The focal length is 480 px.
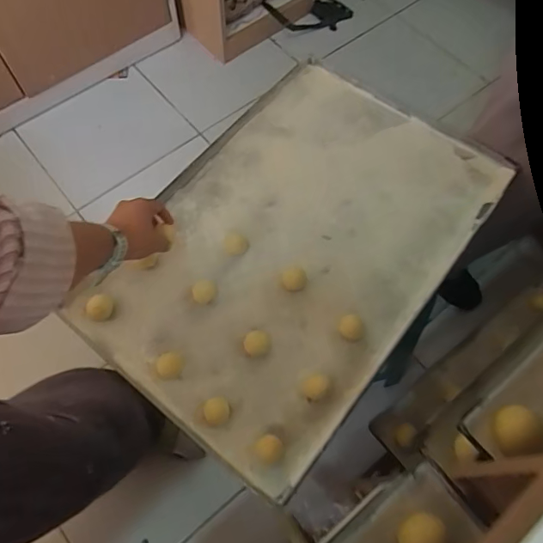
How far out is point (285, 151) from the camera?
2.533ft

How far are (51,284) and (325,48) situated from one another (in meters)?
1.422

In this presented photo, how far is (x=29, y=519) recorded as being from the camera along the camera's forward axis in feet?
1.644

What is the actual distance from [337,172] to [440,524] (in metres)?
0.517

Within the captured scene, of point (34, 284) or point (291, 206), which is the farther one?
point (291, 206)

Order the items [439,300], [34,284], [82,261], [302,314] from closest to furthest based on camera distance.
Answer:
[34,284] → [82,261] → [302,314] → [439,300]

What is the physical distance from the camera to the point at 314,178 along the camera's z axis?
75.0 cm

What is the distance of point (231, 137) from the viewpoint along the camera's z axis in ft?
2.590

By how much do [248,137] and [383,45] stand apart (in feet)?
3.406

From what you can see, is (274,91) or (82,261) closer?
(82,261)

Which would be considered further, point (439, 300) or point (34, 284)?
point (439, 300)

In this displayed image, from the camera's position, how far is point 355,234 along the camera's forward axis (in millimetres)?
717

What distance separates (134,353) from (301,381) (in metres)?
0.227

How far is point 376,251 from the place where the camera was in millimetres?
707

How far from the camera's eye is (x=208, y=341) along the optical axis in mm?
659

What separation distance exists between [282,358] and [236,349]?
63mm

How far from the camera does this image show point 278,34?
1.534 meters

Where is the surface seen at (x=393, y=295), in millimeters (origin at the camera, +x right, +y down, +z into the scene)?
(173, 35, 681)

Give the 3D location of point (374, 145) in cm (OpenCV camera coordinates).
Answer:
(16.7, -20.5, 78.6)

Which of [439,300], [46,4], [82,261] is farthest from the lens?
[46,4]

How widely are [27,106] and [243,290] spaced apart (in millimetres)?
1048

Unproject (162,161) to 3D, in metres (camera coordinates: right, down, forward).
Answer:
(-0.316, -0.322, 1.405)

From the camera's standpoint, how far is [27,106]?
1.352 metres
